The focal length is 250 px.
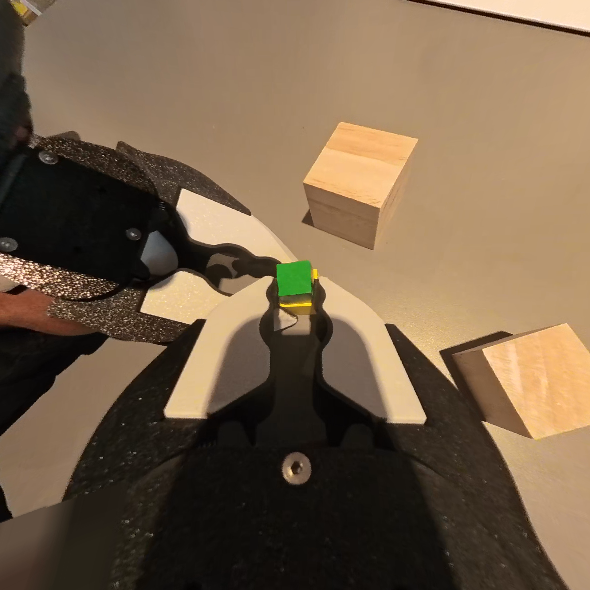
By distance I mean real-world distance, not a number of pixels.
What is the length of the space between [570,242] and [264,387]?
210 millimetres

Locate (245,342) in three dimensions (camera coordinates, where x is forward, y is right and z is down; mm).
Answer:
(82, -16, 16)

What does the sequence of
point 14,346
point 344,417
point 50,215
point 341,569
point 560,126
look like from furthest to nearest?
point 560,126 > point 14,346 > point 50,215 > point 344,417 > point 341,569

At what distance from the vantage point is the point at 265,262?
161 millimetres

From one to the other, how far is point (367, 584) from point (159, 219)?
0.478 feet

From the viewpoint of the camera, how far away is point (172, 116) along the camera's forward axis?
28.0 centimetres

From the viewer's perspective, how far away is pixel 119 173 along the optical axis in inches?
4.65

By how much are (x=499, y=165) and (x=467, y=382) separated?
158mm

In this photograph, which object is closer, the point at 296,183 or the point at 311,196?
the point at 311,196

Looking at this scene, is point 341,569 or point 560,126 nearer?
point 341,569

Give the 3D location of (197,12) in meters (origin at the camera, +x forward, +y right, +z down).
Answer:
(0.334, -0.132, -0.381)

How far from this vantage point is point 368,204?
0.139 metres

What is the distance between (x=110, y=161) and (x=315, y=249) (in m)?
0.131

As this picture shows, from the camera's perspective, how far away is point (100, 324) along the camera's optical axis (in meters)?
0.112

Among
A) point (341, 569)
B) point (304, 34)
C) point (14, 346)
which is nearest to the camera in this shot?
point (341, 569)

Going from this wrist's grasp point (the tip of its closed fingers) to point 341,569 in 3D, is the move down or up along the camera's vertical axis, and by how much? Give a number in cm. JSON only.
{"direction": "down", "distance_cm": 5.2}

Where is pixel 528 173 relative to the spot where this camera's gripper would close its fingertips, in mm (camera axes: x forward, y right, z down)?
(31, 165, -75)

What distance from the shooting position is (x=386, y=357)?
7.7 cm

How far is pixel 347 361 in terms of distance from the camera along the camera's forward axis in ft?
0.250

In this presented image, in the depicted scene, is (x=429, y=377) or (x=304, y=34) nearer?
(x=429, y=377)

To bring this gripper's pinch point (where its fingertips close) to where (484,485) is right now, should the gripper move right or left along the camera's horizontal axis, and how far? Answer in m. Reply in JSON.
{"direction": "right", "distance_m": 0.038}

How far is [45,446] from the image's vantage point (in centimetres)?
19.2

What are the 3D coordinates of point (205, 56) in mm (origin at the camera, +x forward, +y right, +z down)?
(300, -109, -289)

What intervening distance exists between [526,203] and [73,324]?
0.294 meters

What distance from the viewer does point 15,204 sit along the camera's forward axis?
10.0 cm

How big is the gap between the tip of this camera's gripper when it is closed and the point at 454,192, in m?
0.141

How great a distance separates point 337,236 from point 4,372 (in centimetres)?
24.7
